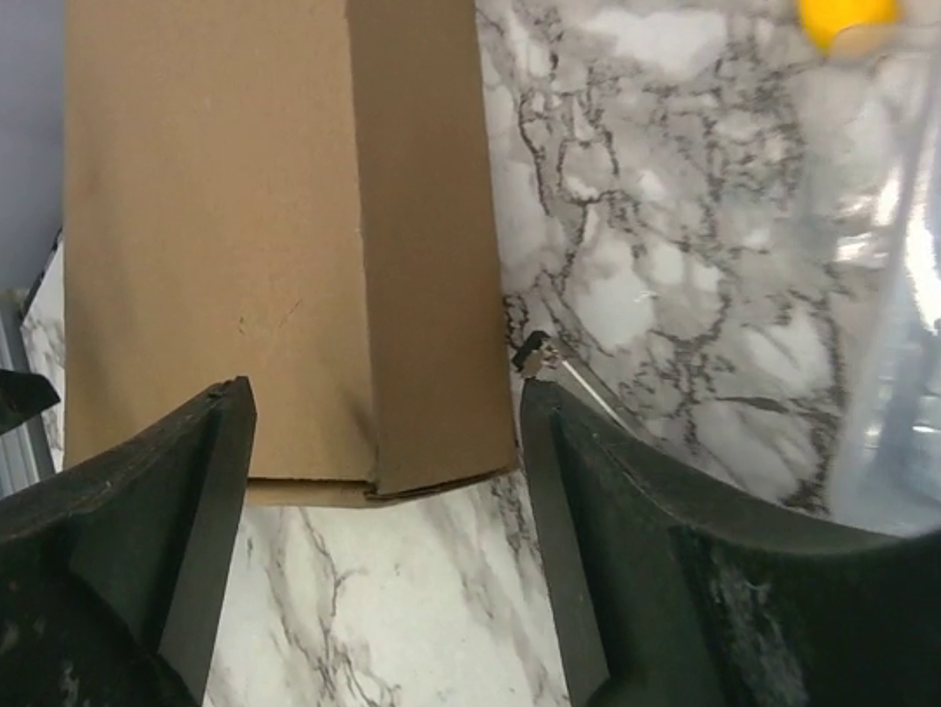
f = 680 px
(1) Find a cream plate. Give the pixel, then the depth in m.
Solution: Not in this picture
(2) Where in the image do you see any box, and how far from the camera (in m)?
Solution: <284, 197>, 0.19 m
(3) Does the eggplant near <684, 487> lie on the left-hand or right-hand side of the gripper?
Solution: Eggplant not visible
